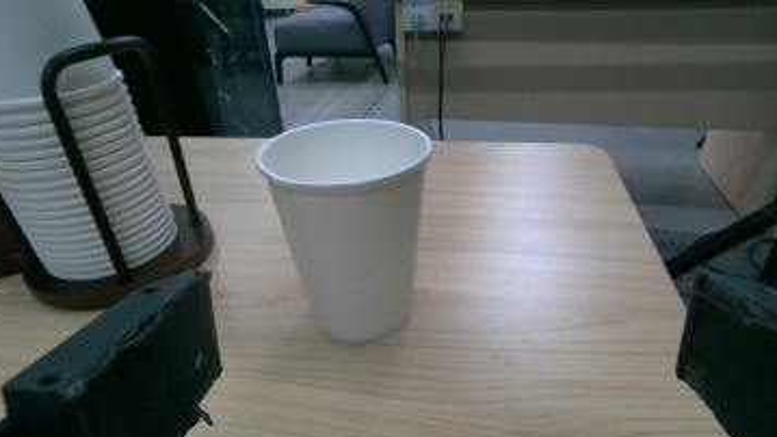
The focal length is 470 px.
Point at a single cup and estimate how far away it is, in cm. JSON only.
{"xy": [349, 228], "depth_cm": 18.7}
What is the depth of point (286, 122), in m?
2.575
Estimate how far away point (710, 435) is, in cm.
18.2
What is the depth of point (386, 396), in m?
0.204
